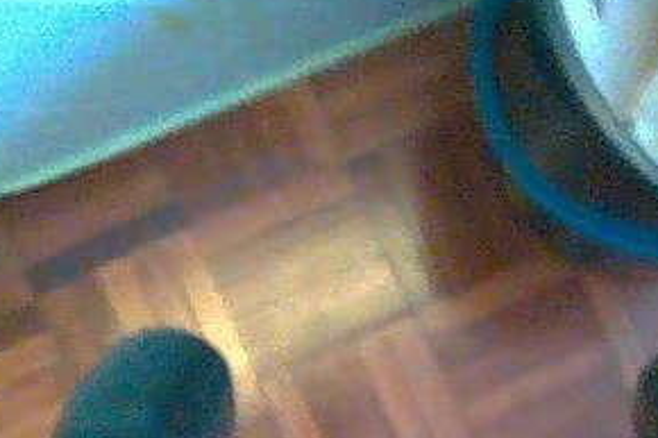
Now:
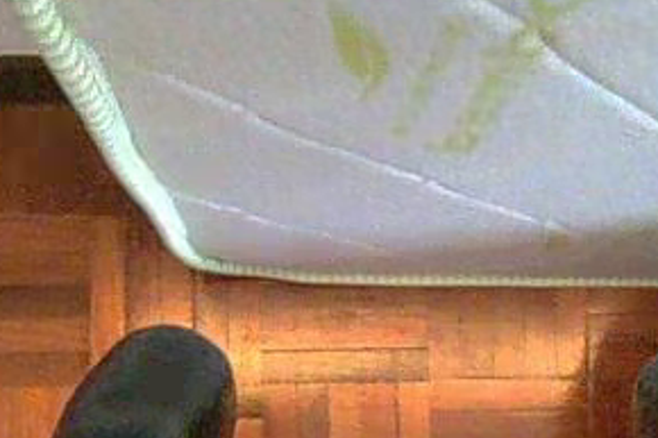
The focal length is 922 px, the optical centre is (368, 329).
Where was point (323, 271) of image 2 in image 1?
[23, 165]
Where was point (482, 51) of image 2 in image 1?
out of view
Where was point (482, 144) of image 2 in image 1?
out of view
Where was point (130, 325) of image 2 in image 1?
out of view
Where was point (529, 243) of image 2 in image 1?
[156, 40]
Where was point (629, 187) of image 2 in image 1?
out of view
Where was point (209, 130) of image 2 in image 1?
out of view
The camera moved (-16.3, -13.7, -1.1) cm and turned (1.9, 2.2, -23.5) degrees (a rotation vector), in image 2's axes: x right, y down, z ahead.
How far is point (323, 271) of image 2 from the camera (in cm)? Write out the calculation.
Same point in image 1: (23, 165)
Lens distortion: small
With the camera's turn undone = (23, 165) rotated by (-1.9, -2.2, 23.5) degrees = (75, 62)
Shift in x = 75 − 323 = -248 px
Pixels from centre = 75 − 368 = -293 px
Depth = (focal length × move right − pixels from centre × move ahead) / shift = (922 × (-16.3) − (-293) × (-1.1)) / (-248) = (-15028.6 − 322.3) / (-248) = -15350.9 / (-248) = 61.9 cm
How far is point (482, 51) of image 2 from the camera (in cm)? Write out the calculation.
Same point in image 1: out of view, so can't triangulate
Depth ≈ 25.1 cm
